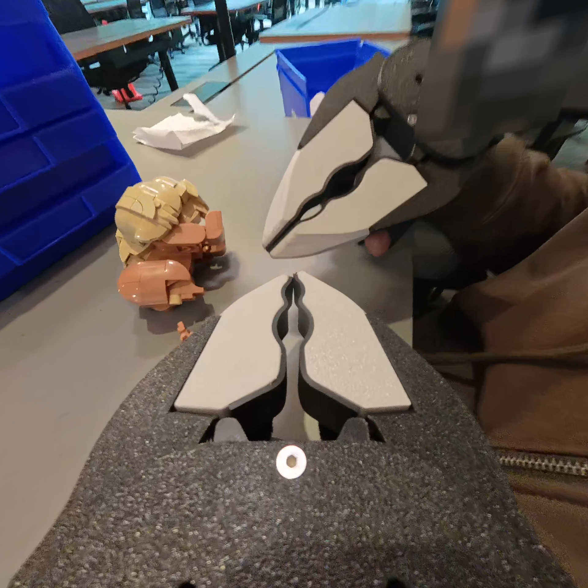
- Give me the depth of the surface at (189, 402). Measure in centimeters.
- That's 6.5 centimeters.
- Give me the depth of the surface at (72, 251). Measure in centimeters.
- That's 26.1 centimeters.
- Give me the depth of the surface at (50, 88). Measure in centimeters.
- That's 19.3 centimeters.
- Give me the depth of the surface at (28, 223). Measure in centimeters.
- That's 20.8 centimeters.
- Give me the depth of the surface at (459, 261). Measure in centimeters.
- That's 28.3 centimeters.
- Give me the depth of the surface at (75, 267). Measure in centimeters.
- That's 24.6 centimeters.
